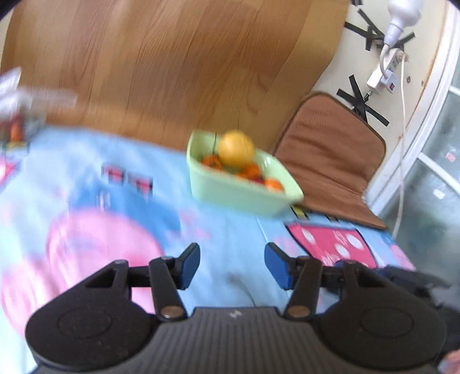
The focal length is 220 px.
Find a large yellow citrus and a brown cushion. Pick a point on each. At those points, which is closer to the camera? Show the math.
Large yellow citrus: at (235, 148), depth ≈ 35.4 cm
Brown cushion: at (333, 153), depth ≈ 51.1 cm
Depths: 35.4 < 51.1
Answer: large yellow citrus
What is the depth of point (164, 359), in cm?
3.9
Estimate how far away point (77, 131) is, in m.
0.311
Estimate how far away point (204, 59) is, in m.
0.336
